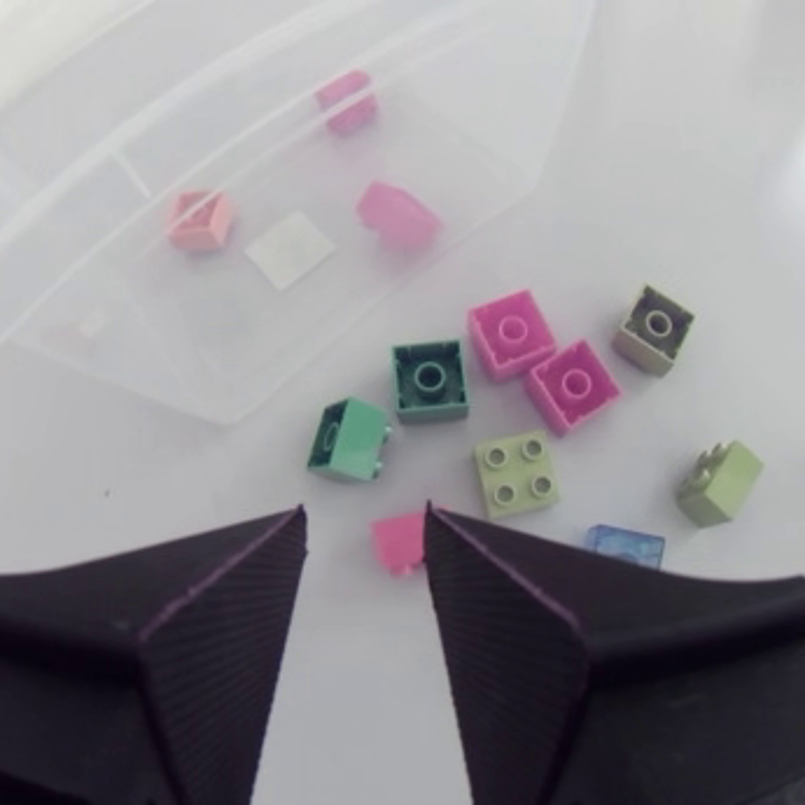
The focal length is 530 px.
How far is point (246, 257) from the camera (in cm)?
15.9
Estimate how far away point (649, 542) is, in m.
0.187
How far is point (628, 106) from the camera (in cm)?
29.4
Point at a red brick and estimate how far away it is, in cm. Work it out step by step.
Position in the image: (402, 542)
Edges: (397, 516), (397, 575)
Apparent size = 575 - 516 = 59 px
Physical size ≈ 2.3 cm
Depth = focal length × physical size / apparent size = 530 × 2.3 / 59 = 20.7 cm
